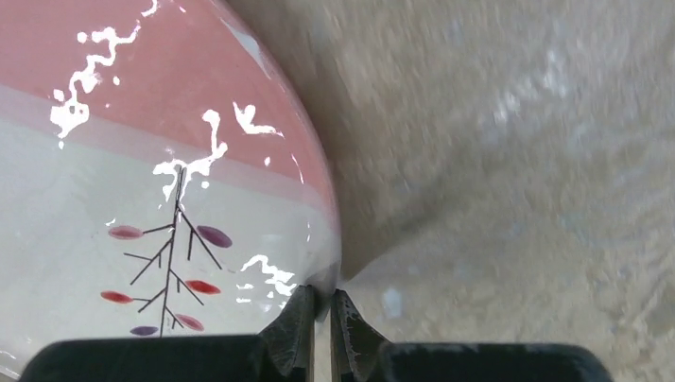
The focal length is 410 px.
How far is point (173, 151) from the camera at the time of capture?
0.14 m

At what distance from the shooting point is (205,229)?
149 mm

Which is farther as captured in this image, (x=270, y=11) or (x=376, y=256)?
(x=376, y=256)

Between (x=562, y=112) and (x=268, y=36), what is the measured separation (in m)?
0.09

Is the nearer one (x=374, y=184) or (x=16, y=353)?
(x=374, y=184)

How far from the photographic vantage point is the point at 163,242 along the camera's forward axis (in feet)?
0.51

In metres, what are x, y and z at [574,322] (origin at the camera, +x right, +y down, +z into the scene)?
(0.091, 0.051, 0.157)

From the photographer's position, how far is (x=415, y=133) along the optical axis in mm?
126

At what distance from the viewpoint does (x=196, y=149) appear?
0.13m

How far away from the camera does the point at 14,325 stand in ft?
0.64

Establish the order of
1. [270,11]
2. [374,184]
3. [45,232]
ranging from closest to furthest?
1. [270,11]
2. [374,184]
3. [45,232]

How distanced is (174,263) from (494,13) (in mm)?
139

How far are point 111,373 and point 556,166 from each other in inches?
5.08

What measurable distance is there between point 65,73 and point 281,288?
4.06 inches

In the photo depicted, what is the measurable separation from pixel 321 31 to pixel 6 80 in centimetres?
10.4

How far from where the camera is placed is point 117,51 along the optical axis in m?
0.12

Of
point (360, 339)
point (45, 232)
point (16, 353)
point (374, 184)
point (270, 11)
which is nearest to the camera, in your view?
point (360, 339)

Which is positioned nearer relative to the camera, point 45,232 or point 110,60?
point 110,60

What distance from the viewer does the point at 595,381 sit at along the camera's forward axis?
1.27 inches

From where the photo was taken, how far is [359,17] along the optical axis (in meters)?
0.11

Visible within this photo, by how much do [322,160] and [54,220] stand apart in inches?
4.37

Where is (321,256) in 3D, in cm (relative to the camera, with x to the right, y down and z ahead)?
(-0.6, 2.4, 14.9)

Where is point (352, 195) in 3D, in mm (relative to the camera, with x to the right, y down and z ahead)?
(5, 1, 139)
